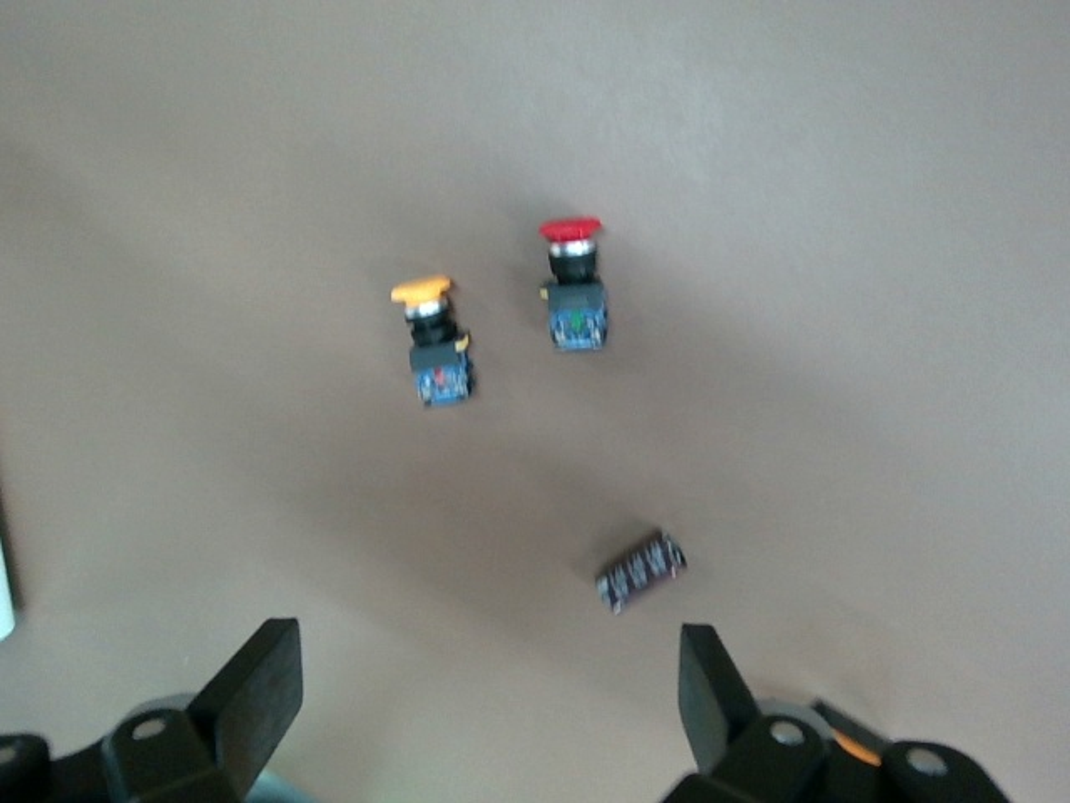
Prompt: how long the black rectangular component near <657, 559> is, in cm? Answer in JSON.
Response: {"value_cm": 6.7}

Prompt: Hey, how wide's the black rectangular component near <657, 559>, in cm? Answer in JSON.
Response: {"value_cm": 2.9}

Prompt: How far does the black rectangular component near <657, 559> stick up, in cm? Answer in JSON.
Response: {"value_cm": 3.0}

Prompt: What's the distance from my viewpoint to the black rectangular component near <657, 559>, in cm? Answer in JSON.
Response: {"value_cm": 44.7}

